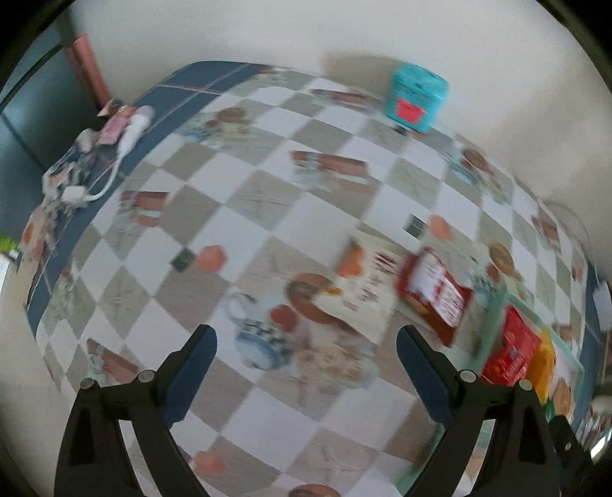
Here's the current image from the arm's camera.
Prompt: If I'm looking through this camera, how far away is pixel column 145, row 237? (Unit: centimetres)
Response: It's about 22.4 cm away.

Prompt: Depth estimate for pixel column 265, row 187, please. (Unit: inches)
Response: Close to 9.7 in.

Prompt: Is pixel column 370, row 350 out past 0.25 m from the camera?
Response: nope

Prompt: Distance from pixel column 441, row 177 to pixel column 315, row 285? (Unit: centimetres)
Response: I get 22.4 cm.

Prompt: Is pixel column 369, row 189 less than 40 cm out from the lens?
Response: yep

